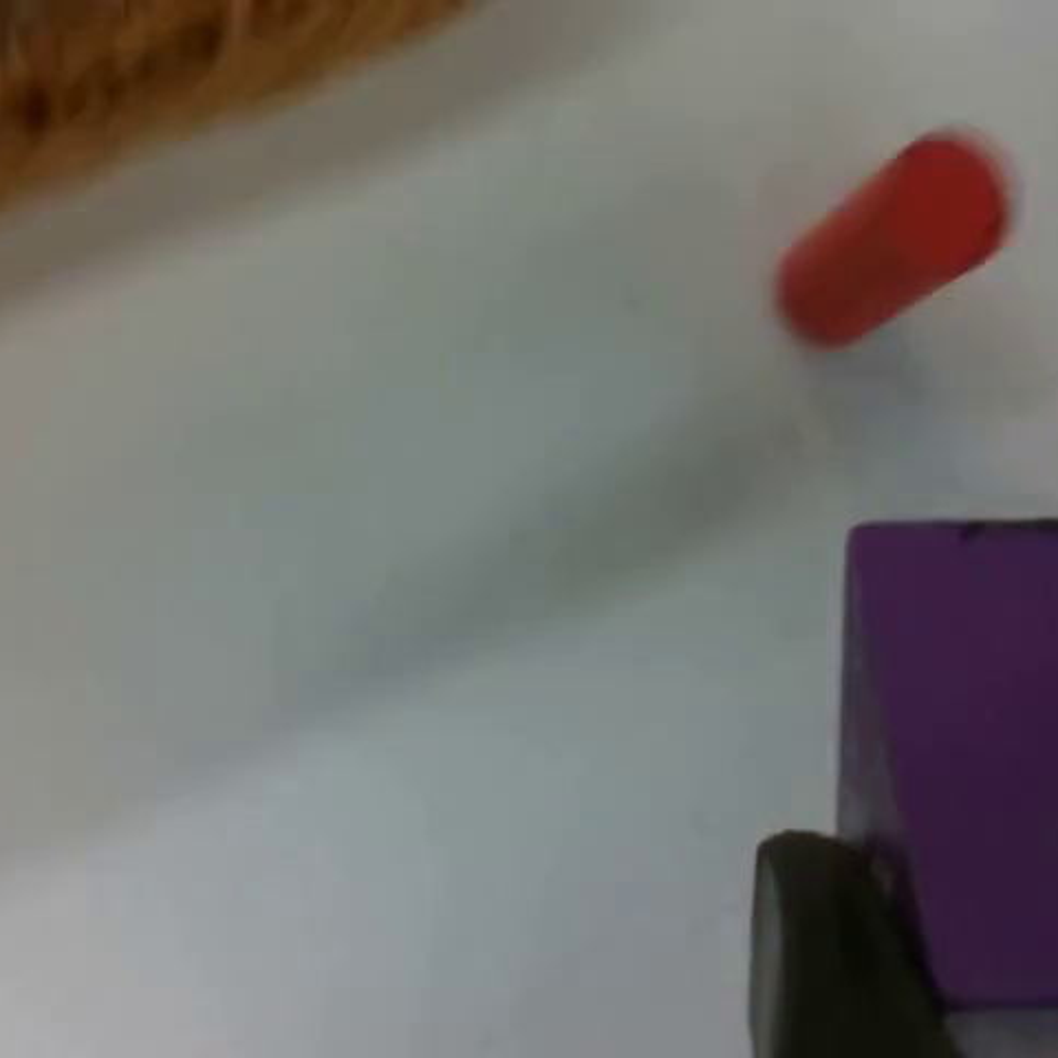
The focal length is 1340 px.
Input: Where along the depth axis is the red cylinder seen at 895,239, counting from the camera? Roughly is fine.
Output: Around 28cm.
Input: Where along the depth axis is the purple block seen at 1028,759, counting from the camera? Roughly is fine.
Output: Around 11cm.
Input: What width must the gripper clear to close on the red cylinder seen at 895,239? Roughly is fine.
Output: Around 3cm.
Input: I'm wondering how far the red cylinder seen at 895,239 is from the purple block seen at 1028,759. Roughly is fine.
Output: Around 19cm.
